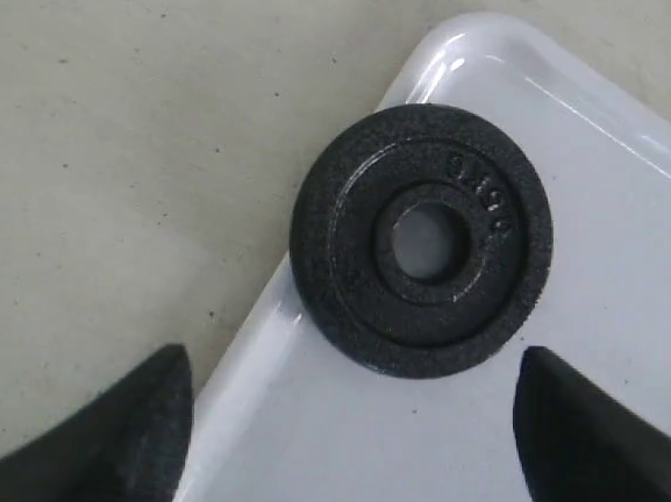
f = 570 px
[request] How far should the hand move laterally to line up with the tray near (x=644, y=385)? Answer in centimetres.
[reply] 10.9cm right.
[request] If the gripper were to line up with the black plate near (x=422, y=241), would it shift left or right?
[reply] Right.
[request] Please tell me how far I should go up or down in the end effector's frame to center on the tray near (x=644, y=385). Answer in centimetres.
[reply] 5.9cm down.
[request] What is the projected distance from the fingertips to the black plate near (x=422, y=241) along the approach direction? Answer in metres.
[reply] 0.076m.
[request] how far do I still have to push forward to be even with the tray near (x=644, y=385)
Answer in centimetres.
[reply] 8.4cm.
